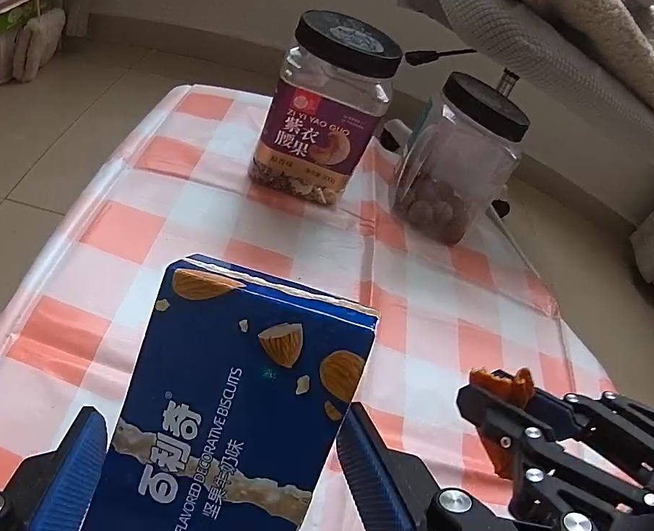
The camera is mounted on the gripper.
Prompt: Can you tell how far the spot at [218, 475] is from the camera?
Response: about 9.7 cm

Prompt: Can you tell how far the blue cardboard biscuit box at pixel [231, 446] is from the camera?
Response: about 9.8 cm

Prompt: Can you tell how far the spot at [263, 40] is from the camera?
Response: about 115.2 cm

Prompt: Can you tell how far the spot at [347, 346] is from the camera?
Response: about 10.4 cm

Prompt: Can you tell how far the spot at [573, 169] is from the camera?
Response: about 136.0 cm

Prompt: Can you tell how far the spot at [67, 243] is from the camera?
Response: about 30.3 cm

